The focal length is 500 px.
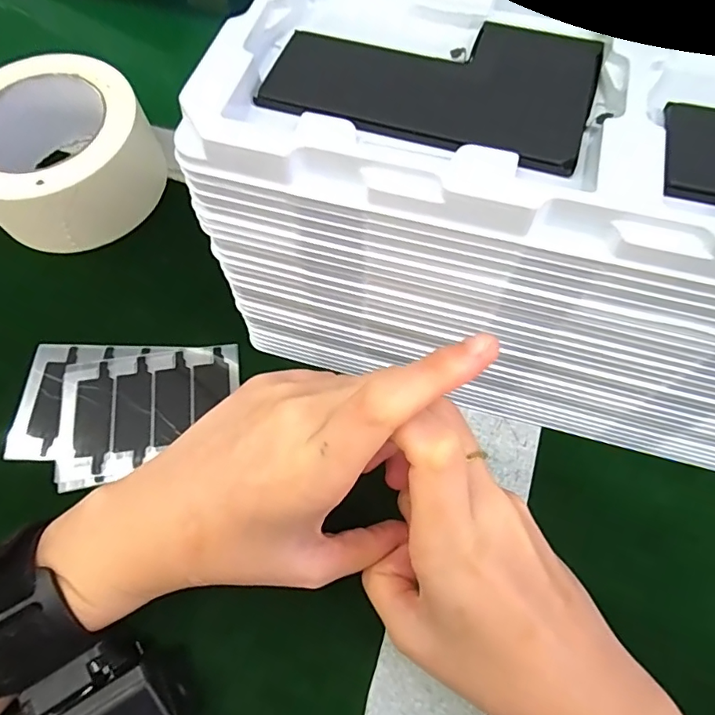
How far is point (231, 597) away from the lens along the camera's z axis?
227 mm

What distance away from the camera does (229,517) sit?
0.572ft

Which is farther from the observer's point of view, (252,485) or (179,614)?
(179,614)

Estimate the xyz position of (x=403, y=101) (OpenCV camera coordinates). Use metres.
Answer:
(0.015, -0.086, 0.169)

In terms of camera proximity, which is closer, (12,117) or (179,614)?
(179,614)

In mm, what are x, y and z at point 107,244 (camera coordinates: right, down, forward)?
(-156, -71, 314)

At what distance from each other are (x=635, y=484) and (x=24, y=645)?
266 millimetres

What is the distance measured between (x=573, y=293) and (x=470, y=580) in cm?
9.9

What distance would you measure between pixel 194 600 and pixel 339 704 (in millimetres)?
77

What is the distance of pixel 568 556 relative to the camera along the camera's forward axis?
0.753ft

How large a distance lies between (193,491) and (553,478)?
0.173m

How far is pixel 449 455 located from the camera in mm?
151

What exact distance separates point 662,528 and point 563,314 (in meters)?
0.135

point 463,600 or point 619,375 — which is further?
point 619,375

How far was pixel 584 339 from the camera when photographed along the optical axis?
187mm

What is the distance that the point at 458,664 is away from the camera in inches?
6.75

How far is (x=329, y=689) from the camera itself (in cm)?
21.6

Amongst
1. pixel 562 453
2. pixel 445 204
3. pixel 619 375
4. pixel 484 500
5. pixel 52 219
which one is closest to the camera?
pixel 445 204

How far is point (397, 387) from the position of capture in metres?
0.145

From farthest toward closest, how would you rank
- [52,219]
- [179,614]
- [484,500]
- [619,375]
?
[52,219]
[179,614]
[619,375]
[484,500]

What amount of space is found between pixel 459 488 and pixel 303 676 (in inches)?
5.04

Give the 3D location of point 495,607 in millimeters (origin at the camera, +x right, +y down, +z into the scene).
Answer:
(44, 80, 162)

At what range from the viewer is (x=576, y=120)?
0.164m
